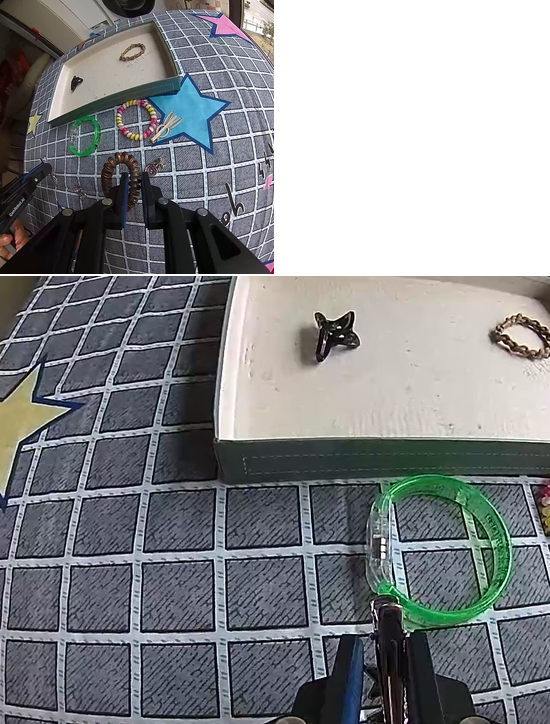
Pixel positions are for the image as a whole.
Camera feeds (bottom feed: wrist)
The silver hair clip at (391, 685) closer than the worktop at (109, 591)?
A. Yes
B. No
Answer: A. Yes
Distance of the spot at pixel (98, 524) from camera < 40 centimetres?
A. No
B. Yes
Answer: B. Yes
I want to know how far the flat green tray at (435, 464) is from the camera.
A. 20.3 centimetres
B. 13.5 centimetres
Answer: A. 20.3 centimetres
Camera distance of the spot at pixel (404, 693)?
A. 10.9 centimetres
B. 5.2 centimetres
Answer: A. 10.9 centimetres
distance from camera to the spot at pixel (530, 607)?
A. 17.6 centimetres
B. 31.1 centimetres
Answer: A. 17.6 centimetres
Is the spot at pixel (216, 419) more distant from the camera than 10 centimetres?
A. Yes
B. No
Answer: A. Yes
